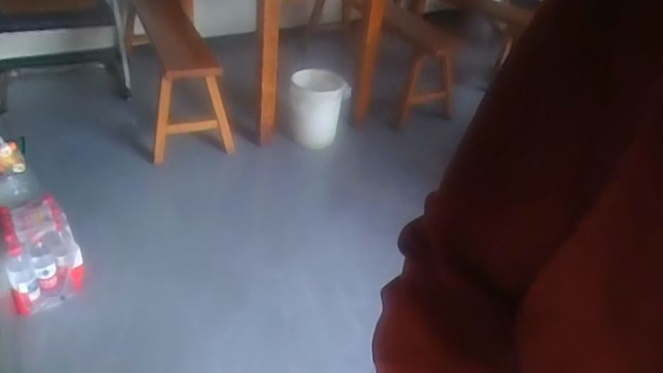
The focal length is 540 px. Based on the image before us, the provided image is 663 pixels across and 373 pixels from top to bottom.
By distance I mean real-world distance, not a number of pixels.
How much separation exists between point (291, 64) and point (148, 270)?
2.814 feet

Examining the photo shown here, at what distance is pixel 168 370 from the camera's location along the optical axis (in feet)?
4.359

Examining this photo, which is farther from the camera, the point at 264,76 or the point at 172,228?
the point at 264,76

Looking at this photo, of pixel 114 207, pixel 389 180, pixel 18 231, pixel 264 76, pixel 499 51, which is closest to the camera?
pixel 18 231

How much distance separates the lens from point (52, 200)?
137.8 cm

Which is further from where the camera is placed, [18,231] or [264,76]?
[264,76]

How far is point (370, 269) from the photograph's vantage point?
1.847 m

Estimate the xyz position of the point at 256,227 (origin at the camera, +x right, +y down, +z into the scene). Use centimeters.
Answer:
(-23.3, 12.6, 166.5)

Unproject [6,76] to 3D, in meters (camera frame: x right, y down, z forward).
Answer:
(-1.217, -0.410, 2.022)

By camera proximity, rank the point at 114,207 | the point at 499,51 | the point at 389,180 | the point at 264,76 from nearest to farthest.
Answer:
the point at 114,207 → the point at 264,76 → the point at 389,180 → the point at 499,51

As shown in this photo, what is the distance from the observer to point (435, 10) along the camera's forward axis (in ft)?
7.493

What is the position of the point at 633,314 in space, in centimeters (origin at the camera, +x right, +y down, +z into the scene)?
(11.1, 4.7, 19.9)

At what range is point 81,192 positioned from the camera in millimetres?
1453

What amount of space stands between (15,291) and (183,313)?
41.1cm

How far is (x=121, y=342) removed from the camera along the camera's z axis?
135.9cm

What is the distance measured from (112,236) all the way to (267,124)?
596 mm

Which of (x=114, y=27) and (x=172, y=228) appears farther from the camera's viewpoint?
(x=114, y=27)

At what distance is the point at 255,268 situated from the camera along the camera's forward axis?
1576 mm

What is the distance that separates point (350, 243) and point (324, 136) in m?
0.385

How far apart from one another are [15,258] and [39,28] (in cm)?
80.1

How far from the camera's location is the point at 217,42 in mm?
2022

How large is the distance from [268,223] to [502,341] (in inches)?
55.86

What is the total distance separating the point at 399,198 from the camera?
2.042 metres
